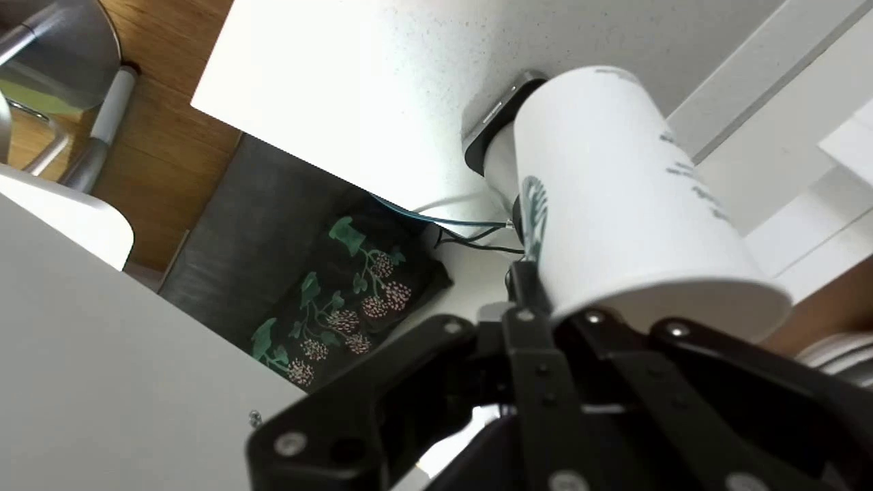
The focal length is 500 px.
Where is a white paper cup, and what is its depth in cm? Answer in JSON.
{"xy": [635, 247], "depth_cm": 13.0}
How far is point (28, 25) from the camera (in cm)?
137.5
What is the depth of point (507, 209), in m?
0.71
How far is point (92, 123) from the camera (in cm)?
160.4
